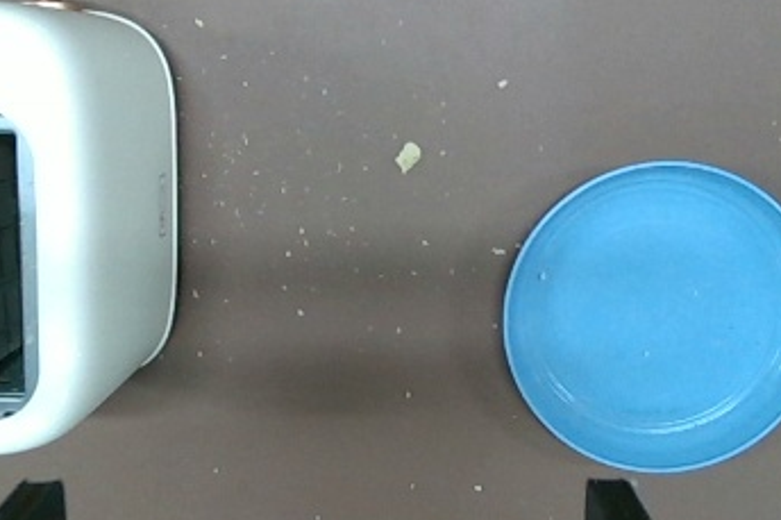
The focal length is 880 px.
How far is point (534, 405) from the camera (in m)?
0.55
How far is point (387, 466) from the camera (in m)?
0.58
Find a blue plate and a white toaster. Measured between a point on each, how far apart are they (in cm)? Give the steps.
Blue plate: at (666, 298), depth ≈ 55.9 cm
White toaster: at (37, 105), depth ≈ 40.4 cm
Difference across the image ≈ 35.7 cm
Depth difference = 55.9 − 40.4 = 15.5 cm
Distance = √(difference across the image² + depth difference²) = √(35.7² + 15.5²) = 38.9 cm
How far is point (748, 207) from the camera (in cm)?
54.2
